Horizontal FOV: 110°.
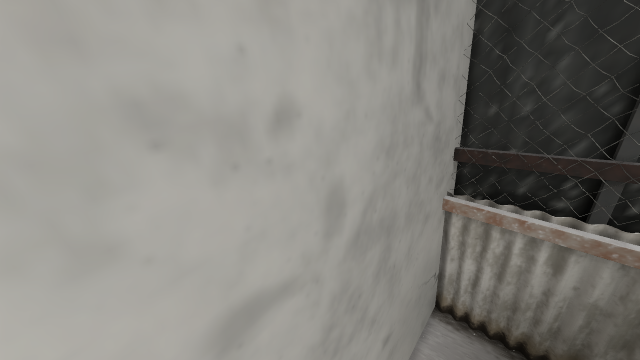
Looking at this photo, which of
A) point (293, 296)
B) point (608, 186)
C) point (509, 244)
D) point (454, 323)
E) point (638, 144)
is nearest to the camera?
point (293, 296)

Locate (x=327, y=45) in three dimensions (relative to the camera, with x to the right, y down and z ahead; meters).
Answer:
(0.011, -0.200, 0.336)

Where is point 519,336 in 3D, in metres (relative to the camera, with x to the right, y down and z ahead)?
(0.923, 0.724, 1.046)

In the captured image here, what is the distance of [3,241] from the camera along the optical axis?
0.518 feet

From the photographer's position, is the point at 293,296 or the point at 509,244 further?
the point at 509,244

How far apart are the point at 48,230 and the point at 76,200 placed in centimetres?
2.7

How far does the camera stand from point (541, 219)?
2.682 ft

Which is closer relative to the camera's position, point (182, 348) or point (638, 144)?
point (182, 348)

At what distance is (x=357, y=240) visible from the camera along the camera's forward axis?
517mm

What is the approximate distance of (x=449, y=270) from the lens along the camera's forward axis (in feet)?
3.792

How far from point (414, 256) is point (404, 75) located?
647 mm

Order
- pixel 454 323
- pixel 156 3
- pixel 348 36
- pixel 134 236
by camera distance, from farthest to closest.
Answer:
1. pixel 454 323
2. pixel 348 36
3. pixel 134 236
4. pixel 156 3

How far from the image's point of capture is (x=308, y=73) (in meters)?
0.321

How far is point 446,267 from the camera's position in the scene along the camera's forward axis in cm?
115.5

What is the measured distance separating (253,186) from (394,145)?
15.29 inches

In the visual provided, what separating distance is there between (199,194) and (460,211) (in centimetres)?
102.4

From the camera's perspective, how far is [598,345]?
84.0 centimetres

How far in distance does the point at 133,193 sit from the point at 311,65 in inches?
10.35

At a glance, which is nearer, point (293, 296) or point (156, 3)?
point (156, 3)

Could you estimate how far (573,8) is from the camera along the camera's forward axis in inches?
25.84

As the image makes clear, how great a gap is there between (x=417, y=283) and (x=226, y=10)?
3.548 feet

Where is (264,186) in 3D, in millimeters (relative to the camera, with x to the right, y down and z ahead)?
(-75, 9, 305)

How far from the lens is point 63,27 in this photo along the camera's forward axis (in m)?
0.158
